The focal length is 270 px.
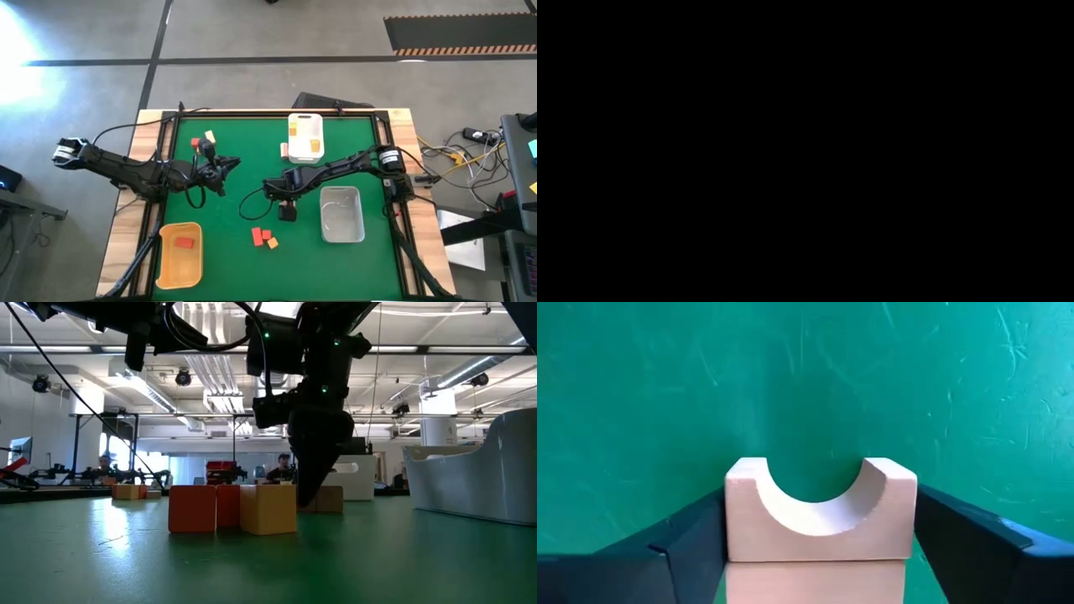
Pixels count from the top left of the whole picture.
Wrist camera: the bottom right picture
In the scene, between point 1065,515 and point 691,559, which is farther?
point 1065,515

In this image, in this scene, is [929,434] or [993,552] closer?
[993,552]

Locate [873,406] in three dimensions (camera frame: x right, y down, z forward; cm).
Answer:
(2.9, -1.9, 11.3)

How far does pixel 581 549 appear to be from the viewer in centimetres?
11.6

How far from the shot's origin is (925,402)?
114 mm

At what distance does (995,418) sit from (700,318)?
129mm

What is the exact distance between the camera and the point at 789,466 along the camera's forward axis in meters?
0.115

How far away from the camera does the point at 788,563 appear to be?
0.087m

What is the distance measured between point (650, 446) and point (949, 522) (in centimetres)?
11.4

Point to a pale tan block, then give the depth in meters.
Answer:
(818,513), 0.105 meters

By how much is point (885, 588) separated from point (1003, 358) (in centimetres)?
10.5

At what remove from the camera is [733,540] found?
84 mm

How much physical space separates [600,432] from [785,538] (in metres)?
0.088

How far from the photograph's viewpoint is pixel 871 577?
0.089 m

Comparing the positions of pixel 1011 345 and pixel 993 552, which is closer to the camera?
pixel 993 552

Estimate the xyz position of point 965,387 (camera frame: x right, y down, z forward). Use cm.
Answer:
(6.8, -2.7, 11.4)

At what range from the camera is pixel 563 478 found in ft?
0.365

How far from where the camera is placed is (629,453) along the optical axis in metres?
0.111
